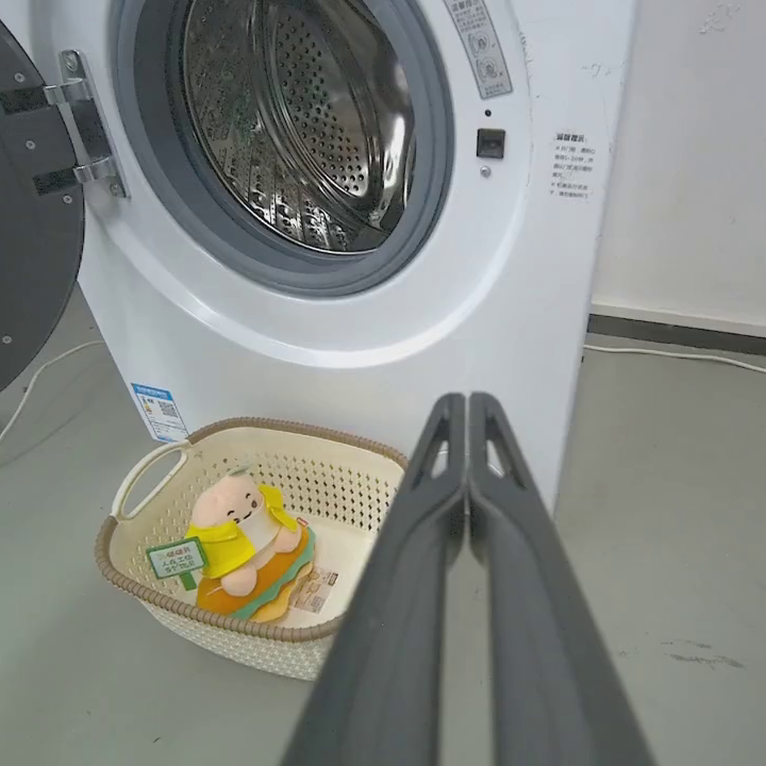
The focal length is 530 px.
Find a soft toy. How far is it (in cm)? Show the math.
Pixel: (256, 540)
Edge pixels: (187, 530), (311, 562)
Size in the image = sqrt((311 - 187)**2 + (562 - 530)**2) = 128 px
Real size ~ 14.2 cm
Distance = focal length * real size / size in the image = 530 * 14.2 / 128 = 58.8 cm
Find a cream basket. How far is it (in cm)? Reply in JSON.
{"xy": [332, 469], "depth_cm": 65.3}
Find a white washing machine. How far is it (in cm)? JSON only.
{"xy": [313, 166], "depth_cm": 80.3}
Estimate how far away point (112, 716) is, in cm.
51.7
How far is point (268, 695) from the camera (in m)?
0.54
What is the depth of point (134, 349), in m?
0.68
